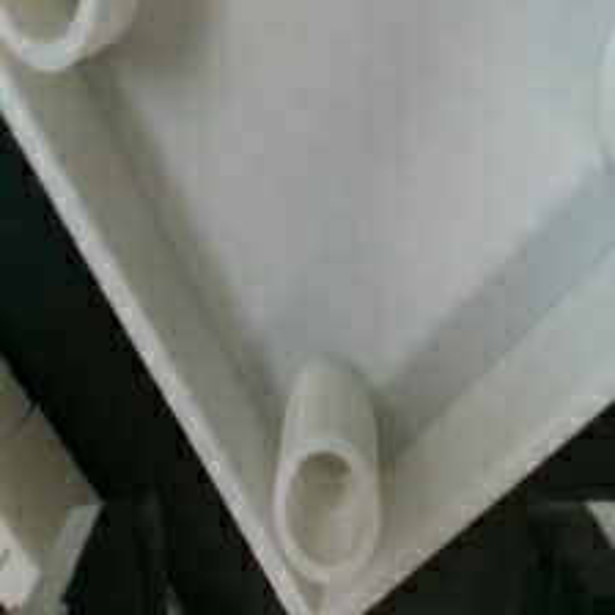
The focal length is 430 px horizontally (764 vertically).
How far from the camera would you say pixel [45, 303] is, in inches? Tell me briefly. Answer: The distance between the lens and pixel [45, 303] is 5.9 in.
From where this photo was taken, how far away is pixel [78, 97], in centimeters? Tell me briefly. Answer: The camera is separated from pixel [78, 97] by 12.8 cm.
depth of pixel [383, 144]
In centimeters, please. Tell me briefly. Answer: Pixel [383, 144] appears at a camera distance of 12.8 cm.
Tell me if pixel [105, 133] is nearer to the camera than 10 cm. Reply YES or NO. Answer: NO.
